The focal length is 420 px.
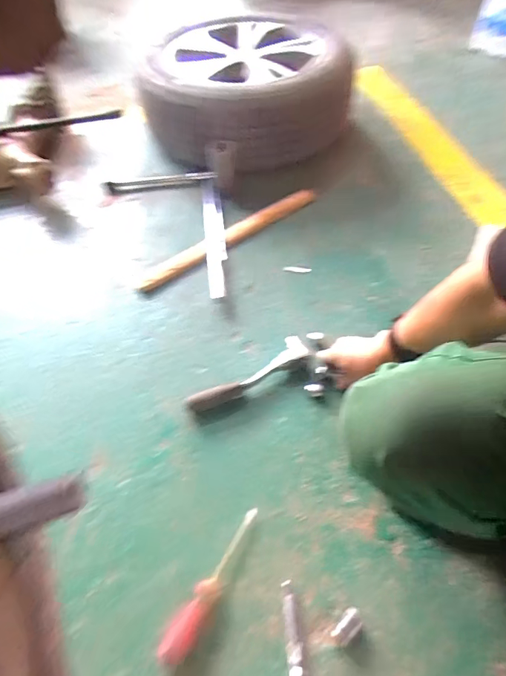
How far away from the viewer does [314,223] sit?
3.385 feet

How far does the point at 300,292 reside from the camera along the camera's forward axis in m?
0.91

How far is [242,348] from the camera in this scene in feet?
2.71

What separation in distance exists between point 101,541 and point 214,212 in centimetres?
75.5

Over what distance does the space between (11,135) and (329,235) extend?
89.2cm

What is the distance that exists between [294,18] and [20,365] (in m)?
1.26

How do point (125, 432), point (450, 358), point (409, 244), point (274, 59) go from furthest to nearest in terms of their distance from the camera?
point (274, 59)
point (409, 244)
point (125, 432)
point (450, 358)

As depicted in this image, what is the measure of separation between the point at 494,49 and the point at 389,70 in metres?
0.38

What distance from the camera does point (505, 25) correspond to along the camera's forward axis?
4.905ft

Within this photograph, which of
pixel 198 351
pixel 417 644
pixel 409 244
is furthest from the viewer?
pixel 409 244

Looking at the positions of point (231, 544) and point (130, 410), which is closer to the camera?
point (231, 544)

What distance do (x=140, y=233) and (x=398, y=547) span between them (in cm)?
84.5

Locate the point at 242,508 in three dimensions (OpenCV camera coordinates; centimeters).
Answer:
(-1.7, 26.4, 65.5)

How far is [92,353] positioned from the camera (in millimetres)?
836

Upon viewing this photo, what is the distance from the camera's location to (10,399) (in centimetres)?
76.8

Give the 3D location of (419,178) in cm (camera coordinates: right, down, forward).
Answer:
(47.9, -45.8, 121.7)

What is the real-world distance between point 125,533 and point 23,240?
2.564 feet

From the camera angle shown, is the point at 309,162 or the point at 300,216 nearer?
the point at 300,216

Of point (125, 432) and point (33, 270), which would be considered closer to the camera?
point (125, 432)

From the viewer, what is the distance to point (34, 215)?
1069 millimetres

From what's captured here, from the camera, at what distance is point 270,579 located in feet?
1.97

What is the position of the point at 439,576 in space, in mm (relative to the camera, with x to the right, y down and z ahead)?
(260, 332, 588)

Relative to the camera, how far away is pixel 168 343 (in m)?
0.84
